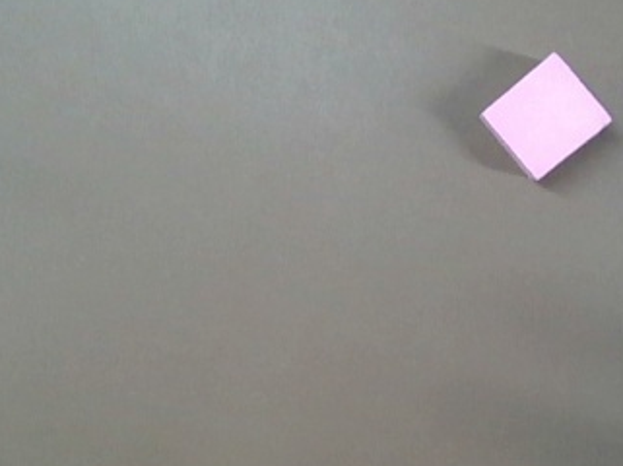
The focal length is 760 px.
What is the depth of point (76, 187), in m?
0.594
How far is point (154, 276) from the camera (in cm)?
60.1
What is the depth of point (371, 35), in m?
0.559
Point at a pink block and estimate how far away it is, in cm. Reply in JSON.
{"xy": [546, 115], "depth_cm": 50.1}
